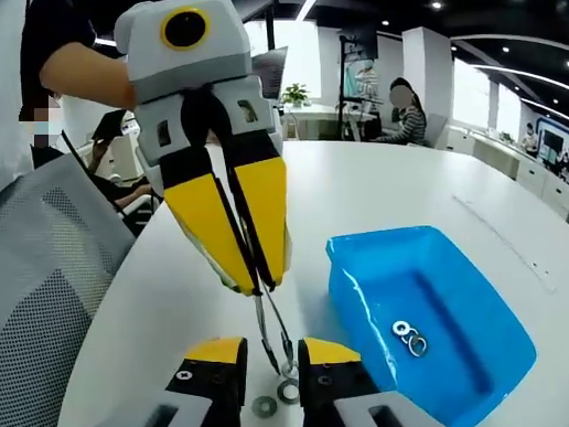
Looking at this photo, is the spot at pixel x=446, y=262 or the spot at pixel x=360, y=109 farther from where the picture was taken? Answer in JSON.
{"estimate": "spot at pixel x=360, y=109"}
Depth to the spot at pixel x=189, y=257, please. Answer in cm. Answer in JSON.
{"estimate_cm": 24.3}
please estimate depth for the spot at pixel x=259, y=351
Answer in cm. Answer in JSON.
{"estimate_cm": 14.8}
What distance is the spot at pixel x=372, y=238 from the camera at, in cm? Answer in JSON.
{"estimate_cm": 18.8}
